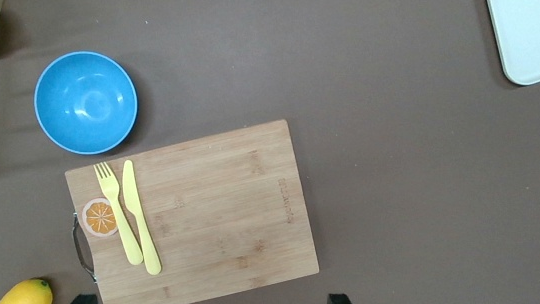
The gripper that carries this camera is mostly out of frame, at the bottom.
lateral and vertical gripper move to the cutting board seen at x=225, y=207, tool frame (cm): 0.9 to the left, 4.8 down
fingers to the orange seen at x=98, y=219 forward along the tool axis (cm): 39.3
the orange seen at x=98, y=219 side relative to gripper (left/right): left
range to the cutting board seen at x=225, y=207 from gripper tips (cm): 40.4
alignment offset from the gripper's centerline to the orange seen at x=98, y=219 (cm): 19.3 to the left, 6.4 down
